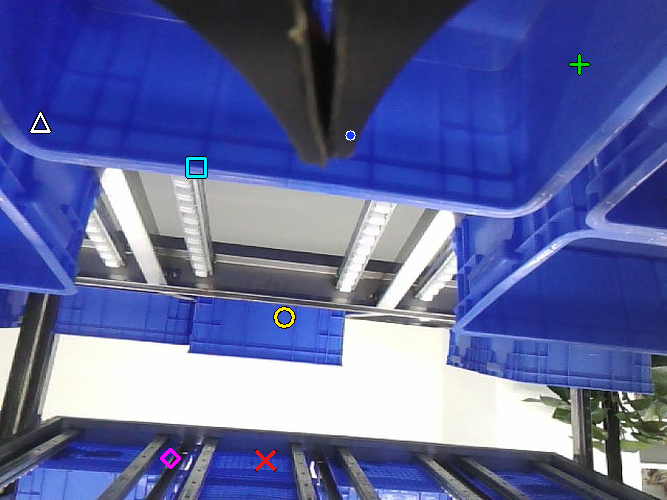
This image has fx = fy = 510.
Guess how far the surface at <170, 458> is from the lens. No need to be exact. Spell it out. one thousand five hundred forty-three millimetres
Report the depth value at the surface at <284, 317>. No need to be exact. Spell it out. one thousand three hundred twenty-seven millimetres
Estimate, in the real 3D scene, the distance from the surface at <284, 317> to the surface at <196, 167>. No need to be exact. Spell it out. nine hundred fifty millimetres
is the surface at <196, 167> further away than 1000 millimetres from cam no
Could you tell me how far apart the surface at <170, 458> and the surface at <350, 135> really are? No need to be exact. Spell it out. one thousand six hundred forty-two millimetres
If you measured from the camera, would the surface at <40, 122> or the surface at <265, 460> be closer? the surface at <40, 122>
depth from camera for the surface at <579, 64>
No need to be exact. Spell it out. three hundred sixty-eight millimetres
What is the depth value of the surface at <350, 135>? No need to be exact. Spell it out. one hundred millimetres
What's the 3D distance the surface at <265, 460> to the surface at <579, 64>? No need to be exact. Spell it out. one thousand five hundred five millimetres
